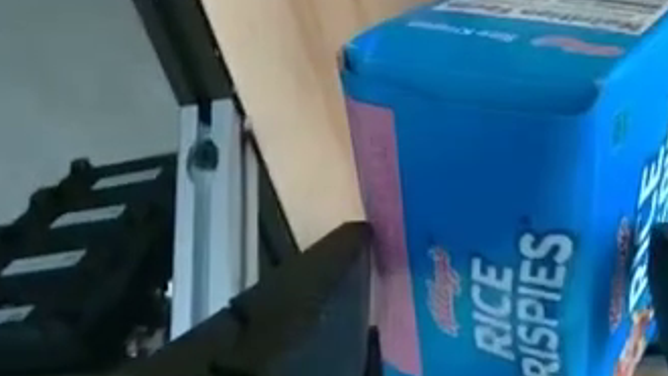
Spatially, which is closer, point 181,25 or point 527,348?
point 527,348

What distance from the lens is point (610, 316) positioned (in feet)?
0.314

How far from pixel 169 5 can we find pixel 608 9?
6.26 inches

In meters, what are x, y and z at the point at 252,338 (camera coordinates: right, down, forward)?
(-0.008, 0.015, 0.071)

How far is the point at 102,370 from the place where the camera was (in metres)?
0.316

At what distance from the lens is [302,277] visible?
86mm

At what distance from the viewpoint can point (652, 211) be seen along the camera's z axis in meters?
0.103

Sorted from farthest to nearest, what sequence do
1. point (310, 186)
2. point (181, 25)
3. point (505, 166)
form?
point (310, 186) → point (181, 25) → point (505, 166)

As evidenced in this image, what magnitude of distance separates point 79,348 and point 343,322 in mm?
259

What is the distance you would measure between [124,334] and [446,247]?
261 millimetres

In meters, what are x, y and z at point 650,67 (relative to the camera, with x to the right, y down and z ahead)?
(0.045, -0.017, 0.085)

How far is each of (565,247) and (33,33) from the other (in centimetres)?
106.8

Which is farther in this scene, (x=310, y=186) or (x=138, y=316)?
(x=138, y=316)

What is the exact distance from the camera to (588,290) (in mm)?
86

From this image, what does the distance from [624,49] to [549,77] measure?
1.3 centimetres

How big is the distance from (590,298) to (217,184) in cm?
16.2

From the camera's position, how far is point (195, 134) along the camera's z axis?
23.2 centimetres

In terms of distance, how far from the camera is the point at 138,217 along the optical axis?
0.389 m

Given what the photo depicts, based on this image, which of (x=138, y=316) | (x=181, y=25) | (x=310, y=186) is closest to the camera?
(x=181, y=25)

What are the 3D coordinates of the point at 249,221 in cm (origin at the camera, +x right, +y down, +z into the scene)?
(-2.7, 1.1, 23.8)

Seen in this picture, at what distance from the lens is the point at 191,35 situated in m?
0.223

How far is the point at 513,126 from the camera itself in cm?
7.8
